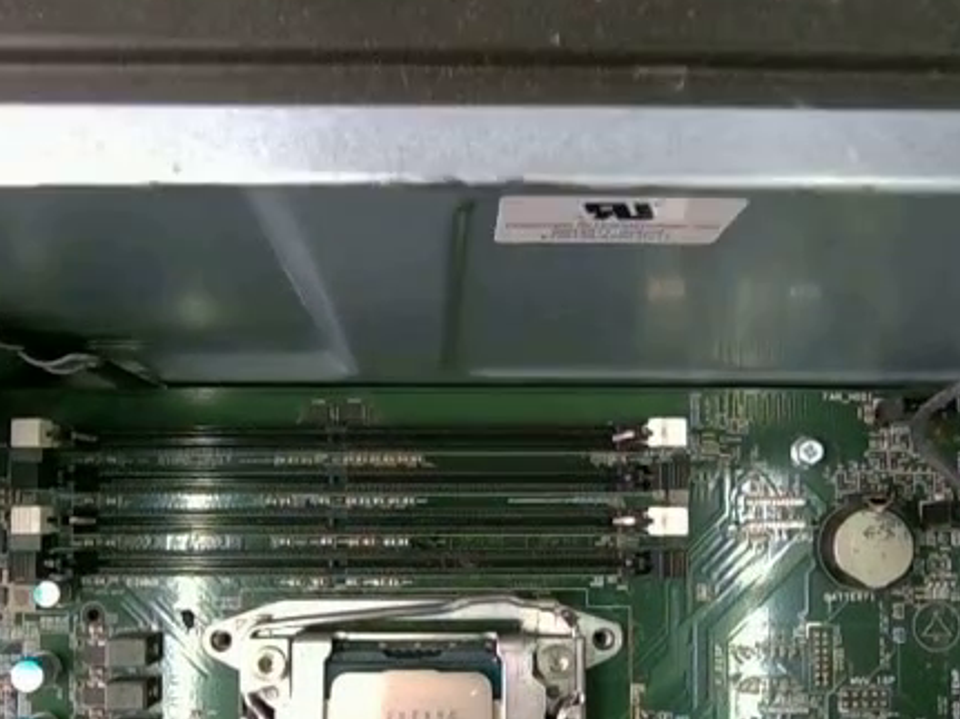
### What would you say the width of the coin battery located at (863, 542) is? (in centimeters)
2.4 cm

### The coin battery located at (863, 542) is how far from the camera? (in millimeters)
215 mm

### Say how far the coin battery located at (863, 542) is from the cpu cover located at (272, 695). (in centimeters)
14.9 cm

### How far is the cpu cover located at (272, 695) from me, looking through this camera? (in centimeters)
21.4 cm

